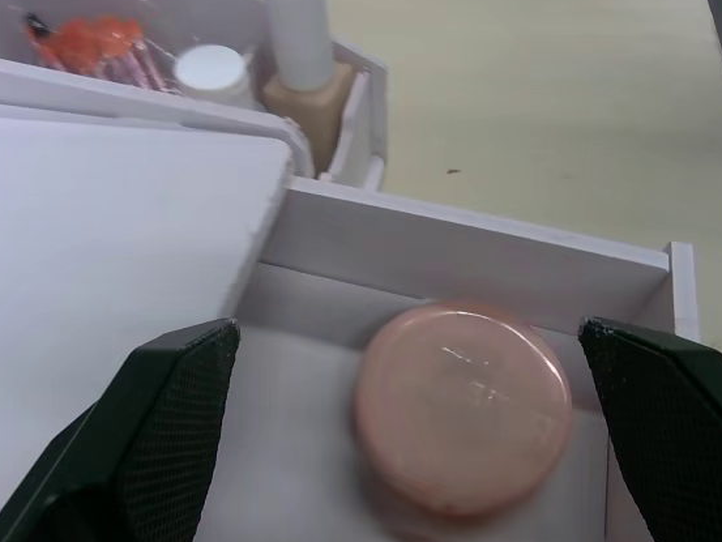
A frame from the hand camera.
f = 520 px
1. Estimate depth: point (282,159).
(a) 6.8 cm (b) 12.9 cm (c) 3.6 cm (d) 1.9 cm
(b)
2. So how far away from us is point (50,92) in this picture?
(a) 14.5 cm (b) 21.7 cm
(a)
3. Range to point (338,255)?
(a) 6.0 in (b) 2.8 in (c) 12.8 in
(a)
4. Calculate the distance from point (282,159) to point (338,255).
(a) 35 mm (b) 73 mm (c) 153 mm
(a)
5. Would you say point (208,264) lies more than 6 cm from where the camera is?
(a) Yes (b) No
(a)
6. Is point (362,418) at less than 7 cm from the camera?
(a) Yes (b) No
(b)
